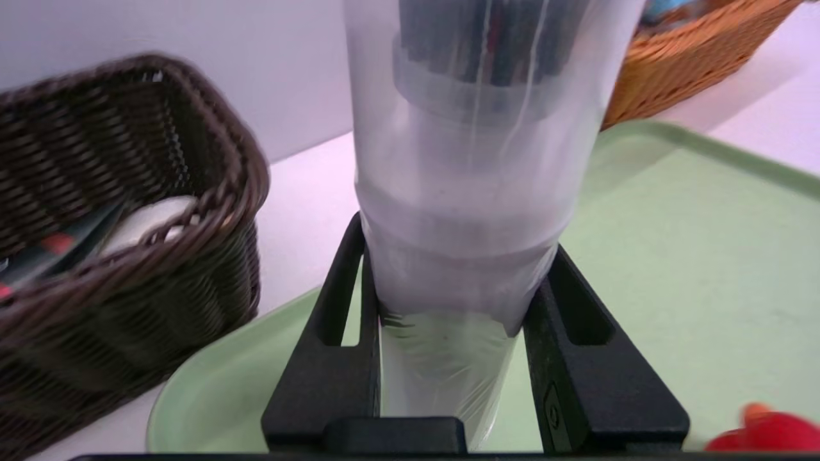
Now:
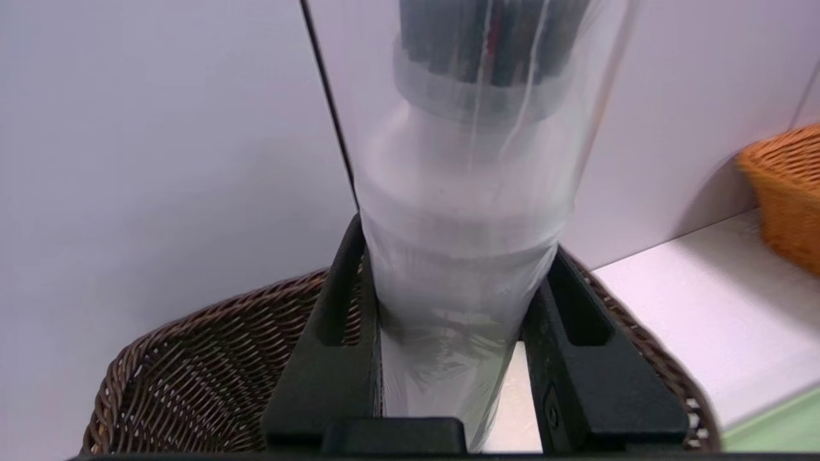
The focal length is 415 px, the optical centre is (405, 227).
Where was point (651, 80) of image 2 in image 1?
out of view
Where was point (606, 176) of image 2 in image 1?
[293, 25]
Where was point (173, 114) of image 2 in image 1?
out of view
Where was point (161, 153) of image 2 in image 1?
out of view
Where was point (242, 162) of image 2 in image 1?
out of view
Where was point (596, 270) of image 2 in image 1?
[323, 145]
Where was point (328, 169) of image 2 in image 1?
out of view
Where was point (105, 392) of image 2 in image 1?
out of view
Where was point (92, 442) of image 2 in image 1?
out of view
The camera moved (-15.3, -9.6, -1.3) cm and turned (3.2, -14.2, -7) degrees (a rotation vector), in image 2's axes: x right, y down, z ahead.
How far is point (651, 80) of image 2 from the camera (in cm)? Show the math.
Same point in image 1: out of view, so can't triangulate
Depth by eye ≈ 30.0 cm
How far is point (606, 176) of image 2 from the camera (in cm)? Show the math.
Same point in image 1: (293, 25)
Lens distortion: small
Corrected for the turn = (293, 25) rotated by (-3.2, 14.2, 7) degrees = (422, 53)
Disparity in x = 422 − 606 = -184 px
Pixels from centre = 422 − 405 = 17 px
Depth = (focal length × move right − pixels from centre × move ahead) ÷ disparity = (415 × (-15.3) − 17 × (-1.3)) ÷ (-184) = (-6349.5 − (-22.1)) ÷ (-184) = -6327.4 ÷ (-184) = 34.4 cm
